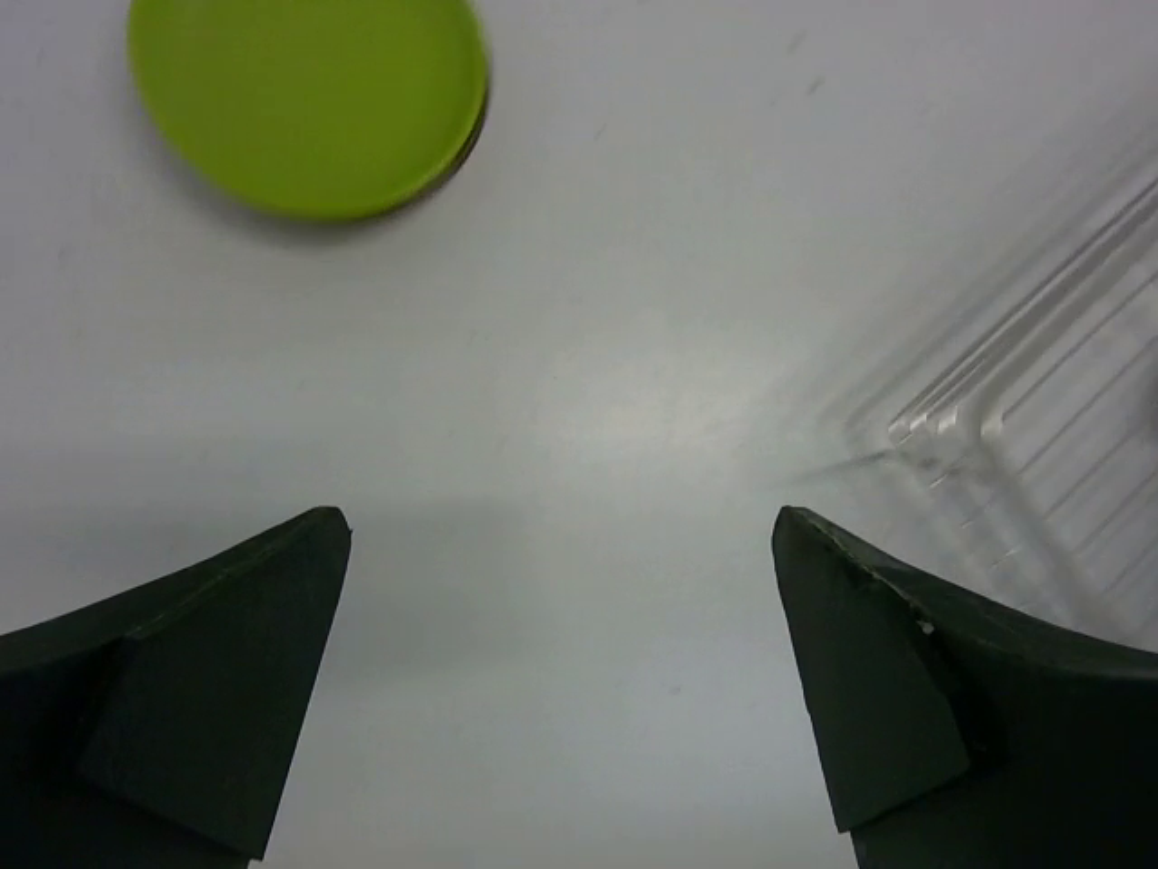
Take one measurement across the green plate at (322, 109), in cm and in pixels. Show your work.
Real size ≈ 14.4 cm
Edges: (147, 110), (484, 110)
Size in pixels = 484 - 147 = 337 px
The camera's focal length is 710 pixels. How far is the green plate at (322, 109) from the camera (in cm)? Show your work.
Depth = focal length × real size / size in pixels = 710 × 14.4 / 337 = 30.3 cm
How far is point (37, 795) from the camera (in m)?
0.067
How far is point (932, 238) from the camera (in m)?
0.405
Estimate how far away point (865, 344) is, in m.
0.396
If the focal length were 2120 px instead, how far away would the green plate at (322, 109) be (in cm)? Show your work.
Depth = focal length × real size / size in pixels = 2120 × 14.4 / 337 = 90.6 cm
